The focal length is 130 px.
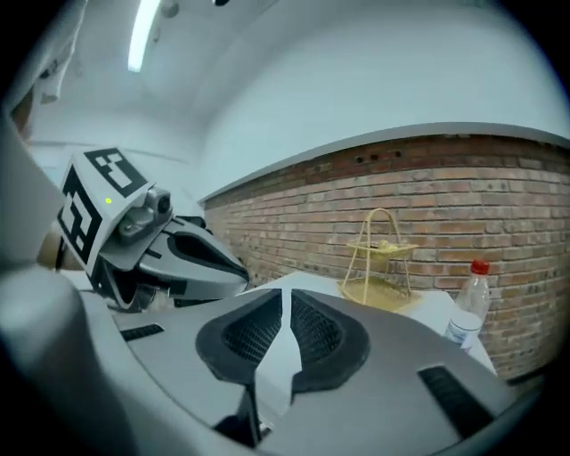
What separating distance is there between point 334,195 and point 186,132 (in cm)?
280.3

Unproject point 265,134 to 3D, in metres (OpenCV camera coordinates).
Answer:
(-0.147, -0.670, 0.877)

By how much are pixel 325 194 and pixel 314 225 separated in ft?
0.615

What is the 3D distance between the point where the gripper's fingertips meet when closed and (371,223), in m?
0.623

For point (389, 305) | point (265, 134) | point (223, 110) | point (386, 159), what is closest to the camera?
point (389, 305)

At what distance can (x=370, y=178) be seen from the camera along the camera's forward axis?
0.571 metres

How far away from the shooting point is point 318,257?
75.0 cm

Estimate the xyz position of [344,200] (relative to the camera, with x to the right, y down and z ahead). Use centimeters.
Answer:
(30.1, -13.1, 66.0)

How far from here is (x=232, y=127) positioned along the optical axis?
127.5 centimetres

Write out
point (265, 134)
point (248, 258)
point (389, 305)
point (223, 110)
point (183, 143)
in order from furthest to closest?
point (183, 143)
point (223, 110)
point (248, 258)
point (265, 134)
point (389, 305)

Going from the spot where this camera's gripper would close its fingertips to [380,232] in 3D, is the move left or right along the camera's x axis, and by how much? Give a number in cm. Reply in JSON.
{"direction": "right", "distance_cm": 44.0}

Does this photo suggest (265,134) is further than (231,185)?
No

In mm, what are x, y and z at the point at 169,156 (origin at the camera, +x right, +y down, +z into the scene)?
(-1927, -1160, 1682)

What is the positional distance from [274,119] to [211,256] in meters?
1.037

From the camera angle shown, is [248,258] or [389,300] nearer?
[389,300]

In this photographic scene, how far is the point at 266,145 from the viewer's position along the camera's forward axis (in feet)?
2.839

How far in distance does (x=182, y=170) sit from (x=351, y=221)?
2563mm

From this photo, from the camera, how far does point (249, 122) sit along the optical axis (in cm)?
103.3

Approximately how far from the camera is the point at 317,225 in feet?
2.494

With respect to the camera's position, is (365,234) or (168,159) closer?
(365,234)

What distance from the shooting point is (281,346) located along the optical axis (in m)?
0.263

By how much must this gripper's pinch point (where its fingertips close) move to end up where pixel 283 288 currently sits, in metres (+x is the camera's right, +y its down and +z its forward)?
(-0.004, 0.233, 0.485)

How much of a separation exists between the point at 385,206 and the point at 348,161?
0.296m

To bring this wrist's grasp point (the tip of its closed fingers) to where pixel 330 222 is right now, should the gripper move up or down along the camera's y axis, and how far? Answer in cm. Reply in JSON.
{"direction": "up", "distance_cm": 7.5}

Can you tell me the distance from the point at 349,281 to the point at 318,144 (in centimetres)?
65.6

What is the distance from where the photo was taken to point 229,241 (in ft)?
4.736

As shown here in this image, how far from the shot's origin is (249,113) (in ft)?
3.449
